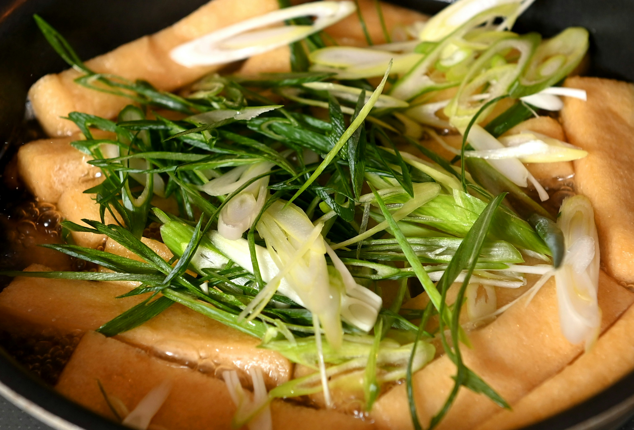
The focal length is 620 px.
So which is further, the braised tofu block near (207,346) or the spot at (588,24)?
spot at (588,24)
The sliced green onion near (579,273) from the braised tofu block near (207,346), distance? [millimeters]
115
Which sits closer to the camera, the spot at (84,84) or the spot at (559,321), in this frame?
spot at (559,321)
Tell me the distance from the camera to the spot at (122,272). [millimeters]
204
